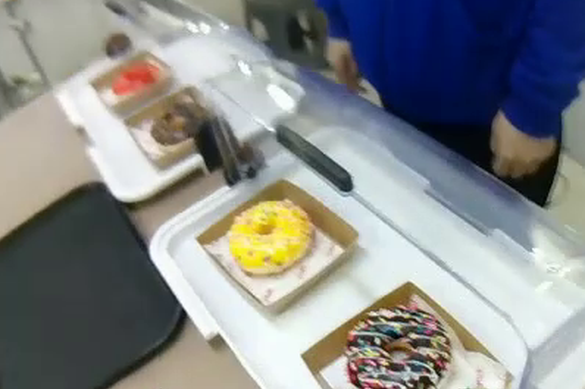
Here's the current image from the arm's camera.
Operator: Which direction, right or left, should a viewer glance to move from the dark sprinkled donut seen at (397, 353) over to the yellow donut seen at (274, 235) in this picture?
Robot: Left.
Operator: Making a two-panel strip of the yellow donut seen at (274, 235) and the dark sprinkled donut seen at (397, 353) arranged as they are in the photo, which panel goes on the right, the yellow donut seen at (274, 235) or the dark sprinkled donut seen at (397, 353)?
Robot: The dark sprinkled donut.
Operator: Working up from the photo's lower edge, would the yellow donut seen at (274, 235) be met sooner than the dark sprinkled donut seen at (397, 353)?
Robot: No.
